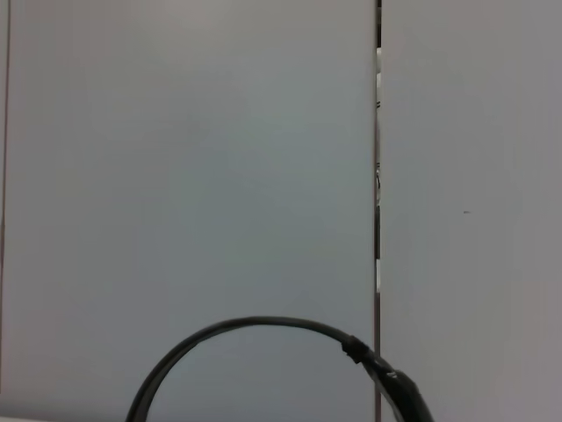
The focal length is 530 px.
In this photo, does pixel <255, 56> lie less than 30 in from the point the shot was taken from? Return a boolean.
True
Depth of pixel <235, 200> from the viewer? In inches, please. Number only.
20.1
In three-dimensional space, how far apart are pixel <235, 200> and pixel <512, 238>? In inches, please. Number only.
9.8
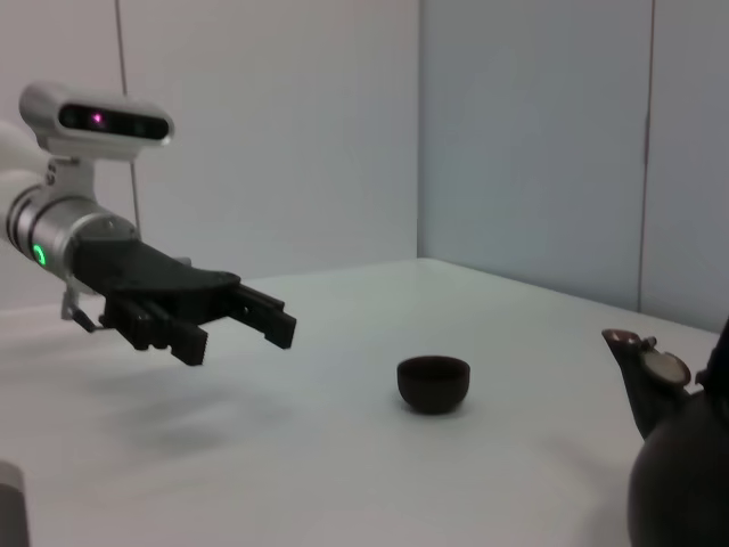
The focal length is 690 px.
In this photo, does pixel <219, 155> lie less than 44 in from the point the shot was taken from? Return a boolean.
True
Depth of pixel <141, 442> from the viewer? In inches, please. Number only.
17.1
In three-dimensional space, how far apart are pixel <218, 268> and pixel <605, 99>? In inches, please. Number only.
19.4
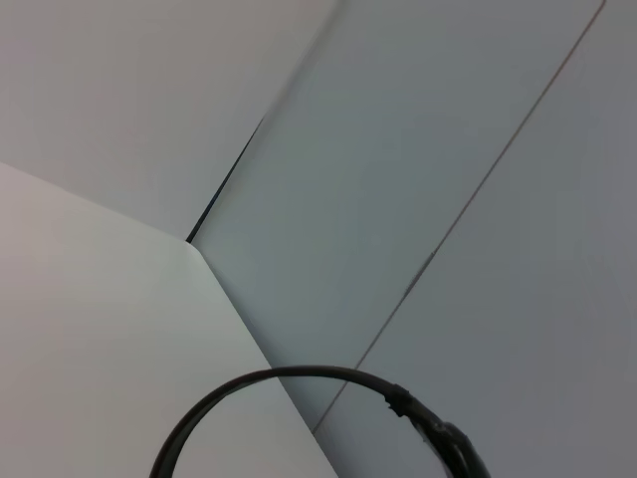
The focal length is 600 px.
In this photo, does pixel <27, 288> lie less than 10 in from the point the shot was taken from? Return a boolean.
False
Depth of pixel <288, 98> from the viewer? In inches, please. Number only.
31.8
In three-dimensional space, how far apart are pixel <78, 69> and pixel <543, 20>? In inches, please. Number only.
19.4
